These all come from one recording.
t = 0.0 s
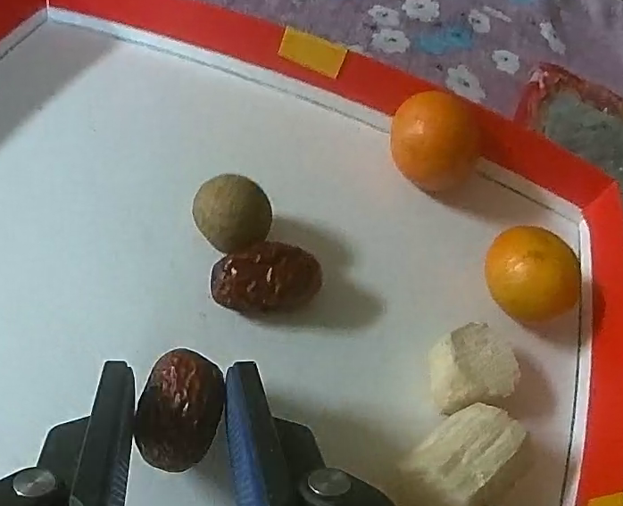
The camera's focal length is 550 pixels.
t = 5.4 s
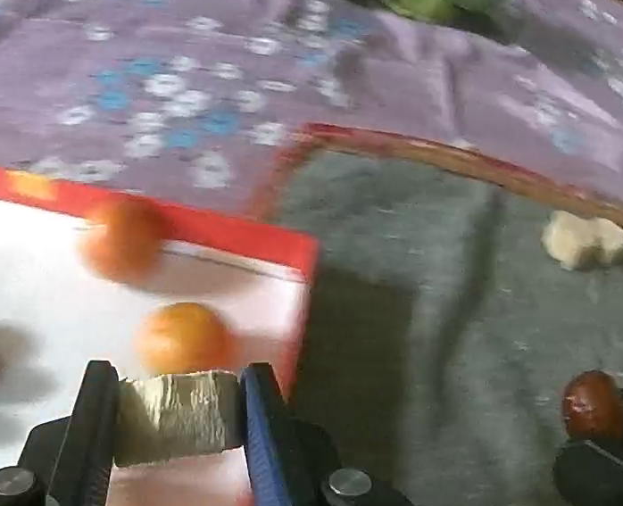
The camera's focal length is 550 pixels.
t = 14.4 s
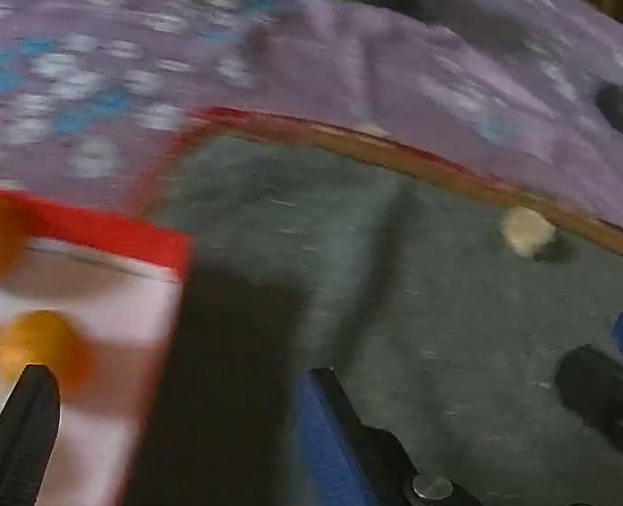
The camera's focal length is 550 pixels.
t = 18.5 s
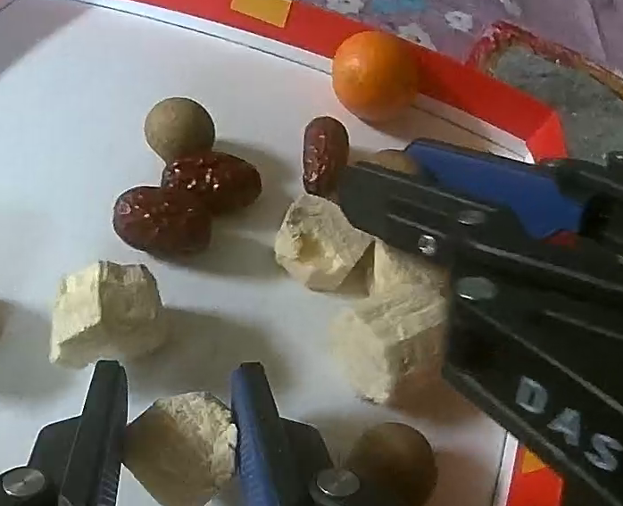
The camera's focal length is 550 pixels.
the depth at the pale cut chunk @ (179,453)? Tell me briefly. Maybe 108 mm.
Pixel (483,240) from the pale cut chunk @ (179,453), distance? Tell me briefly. About 75 mm.
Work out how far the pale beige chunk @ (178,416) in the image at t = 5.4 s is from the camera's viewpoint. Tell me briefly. Somewhere near 104 mm.
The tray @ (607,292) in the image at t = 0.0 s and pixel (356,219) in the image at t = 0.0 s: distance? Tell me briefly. Looks like 98 mm.
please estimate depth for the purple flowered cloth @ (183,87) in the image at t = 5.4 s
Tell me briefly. Somewhere near 339 mm.
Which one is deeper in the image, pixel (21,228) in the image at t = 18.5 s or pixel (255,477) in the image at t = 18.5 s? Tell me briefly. Pixel (21,228) in the image at t = 18.5 s.
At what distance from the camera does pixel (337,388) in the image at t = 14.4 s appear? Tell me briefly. About 113 mm from the camera.
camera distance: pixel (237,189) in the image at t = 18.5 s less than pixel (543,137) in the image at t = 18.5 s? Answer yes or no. yes
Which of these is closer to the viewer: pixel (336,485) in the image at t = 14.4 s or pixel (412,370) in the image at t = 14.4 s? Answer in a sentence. Pixel (336,485) in the image at t = 14.4 s is the nearer one.
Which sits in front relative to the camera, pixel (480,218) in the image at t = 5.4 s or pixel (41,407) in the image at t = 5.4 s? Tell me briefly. Should be pixel (41,407) in the image at t = 5.4 s.
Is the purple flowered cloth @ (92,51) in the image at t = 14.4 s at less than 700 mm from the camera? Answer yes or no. yes
